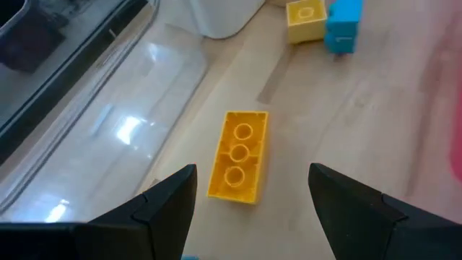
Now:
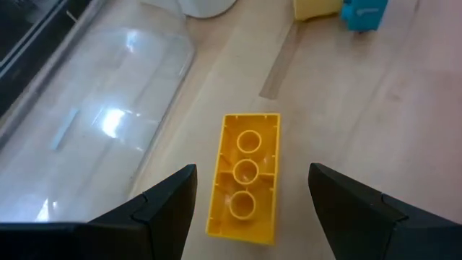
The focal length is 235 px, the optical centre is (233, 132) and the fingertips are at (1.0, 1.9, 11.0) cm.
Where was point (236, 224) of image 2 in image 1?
[229, 189]
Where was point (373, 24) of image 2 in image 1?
[348, 48]
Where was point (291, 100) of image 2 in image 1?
[281, 105]
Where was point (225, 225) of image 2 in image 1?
[221, 189]
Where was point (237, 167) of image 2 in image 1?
[233, 150]
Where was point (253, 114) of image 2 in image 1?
[247, 112]
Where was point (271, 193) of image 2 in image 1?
[255, 167]
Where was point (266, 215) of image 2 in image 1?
[251, 183]
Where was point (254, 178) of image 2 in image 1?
[245, 158]
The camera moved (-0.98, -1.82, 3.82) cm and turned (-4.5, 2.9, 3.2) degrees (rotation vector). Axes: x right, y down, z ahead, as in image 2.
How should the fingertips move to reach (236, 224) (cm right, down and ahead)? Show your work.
Match in image 1: (229, 189)
Lens distortion: small
Without the rotation = (229, 189) rotated by (4.5, -2.9, -3.2) degrees = (220, 170)
Disparity in y = 170 − 224 = -54 px
Pixels from centre = 170 − 132 = 38 px
Depth = (focal length × move down − pixels from centre × move ahead) ÷ disparity = (235 × (-1.82) − 38 × 3.82) ÷ (-54) = (-427.7 − 145.16) ÷ (-54) = -572.86 ÷ (-54) = 10.6 cm
Right of the camera = (x − centre x) × depth ÷ focal length = (236 − 233) × 10.6 ÷ 235 = 0.1 cm
Down from the camera = (y − centre y) × depth ÷ focal length = (224 − 132) × 10.6 ÷ 235 = 4.1 cm
From the fingertips = (right, down, depth) − fingertips = (0.1, 4.1, 10.6) − (1.0, 1.9, 11.0) = (-0.9, 2.2, -0.4) cm
Between the fingers? no
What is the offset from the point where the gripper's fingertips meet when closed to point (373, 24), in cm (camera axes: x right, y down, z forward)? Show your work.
Match in image 1: (348, 48)
Lens distortion: small
Without the rotation = (348, 48) rotated by (4.5, -2.9, -3.2) degrees = (332, 23)
Disparity in x = 332 − 373 = -41 px
Pixels from centre = 332 − 233 = 99 px
Depth = (focal length × move right − pixels from centre × move ahead) ÷ disparity = (235 × (-0.98) − 99 × 3.82) ÷ (-41) = (-230.3 − 378.18) ÷ (-41) = -608.48 ÷ (-41) = 14.8 cm
Right of the camera ≈ 9.0 cm
Down from the camera ≈ -6.9 cm
From the fingertips = (right, down, depth) − fingertips = (9.0, -6.9, 14.8) − (1.0, 1.9, 11.0) = (8.0, -8.8, 3.8) cm
Between the fingers? no
